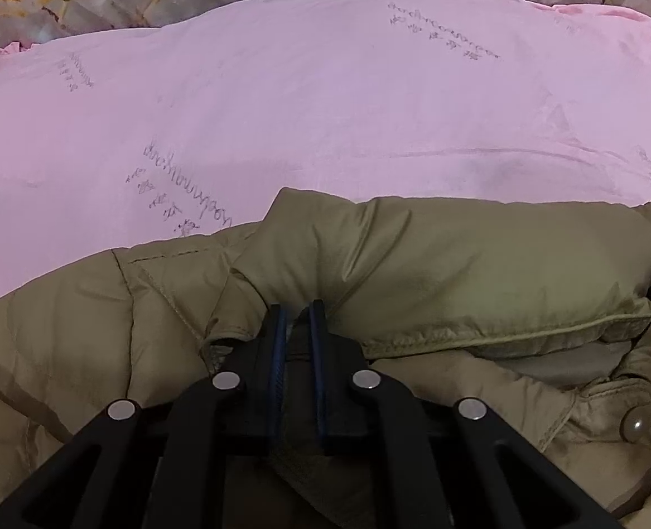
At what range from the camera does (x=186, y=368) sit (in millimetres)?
102

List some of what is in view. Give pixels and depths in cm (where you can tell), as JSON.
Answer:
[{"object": "olive quilted puffer jacket", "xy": [465, 277], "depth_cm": 10.1}, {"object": "pink sheet", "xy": [298, 98], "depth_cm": 19.9}, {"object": "snap button", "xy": [635, 424]}]

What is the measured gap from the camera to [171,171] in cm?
18.4

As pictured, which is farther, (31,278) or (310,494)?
(31,278)

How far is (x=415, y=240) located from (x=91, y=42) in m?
0.42

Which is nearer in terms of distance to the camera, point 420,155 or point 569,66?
point 420,155

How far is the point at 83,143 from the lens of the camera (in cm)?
19.6

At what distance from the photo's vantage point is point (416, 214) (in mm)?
112

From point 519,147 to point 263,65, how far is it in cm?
18.8

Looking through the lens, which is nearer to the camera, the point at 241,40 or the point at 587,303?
the point at 587,303

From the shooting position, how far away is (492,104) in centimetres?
18.1

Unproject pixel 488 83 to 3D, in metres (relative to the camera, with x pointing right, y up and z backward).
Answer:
(0.114, 0.118, -0.190)

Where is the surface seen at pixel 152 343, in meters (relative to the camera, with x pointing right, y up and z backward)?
(-0.058, -0.028, -0.104)

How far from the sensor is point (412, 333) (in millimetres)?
107

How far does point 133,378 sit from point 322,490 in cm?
7.0

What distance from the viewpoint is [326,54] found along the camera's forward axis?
0.710 feet

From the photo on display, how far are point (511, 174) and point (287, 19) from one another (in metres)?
0.24

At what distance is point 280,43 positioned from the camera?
0.23 metres
